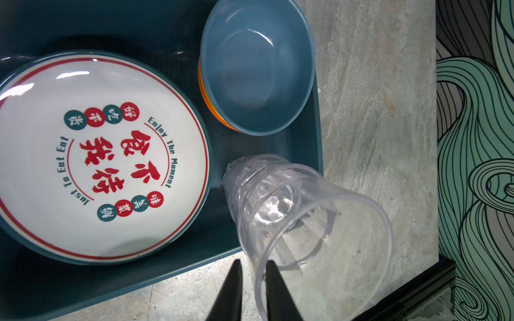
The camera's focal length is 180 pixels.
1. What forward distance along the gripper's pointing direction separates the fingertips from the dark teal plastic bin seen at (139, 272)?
Around 6.1 centimeters to go.
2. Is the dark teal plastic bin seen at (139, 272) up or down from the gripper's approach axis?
Move the gripper down.
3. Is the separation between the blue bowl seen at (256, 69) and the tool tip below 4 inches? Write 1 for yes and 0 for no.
0
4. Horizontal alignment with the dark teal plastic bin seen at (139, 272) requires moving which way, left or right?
Should be left.
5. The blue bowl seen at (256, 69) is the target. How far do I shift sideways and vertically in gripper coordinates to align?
Move the gripper 0.6 centimeters right and 8.7 centimeters up.
